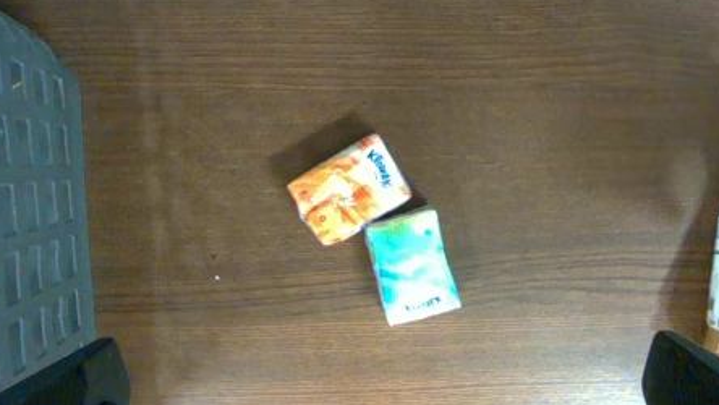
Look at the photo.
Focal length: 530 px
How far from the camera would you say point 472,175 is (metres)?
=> 0.395
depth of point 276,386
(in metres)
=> 0.410
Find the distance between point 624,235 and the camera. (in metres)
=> 0.395
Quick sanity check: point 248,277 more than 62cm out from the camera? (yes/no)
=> no
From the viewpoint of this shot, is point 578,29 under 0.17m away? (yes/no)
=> no
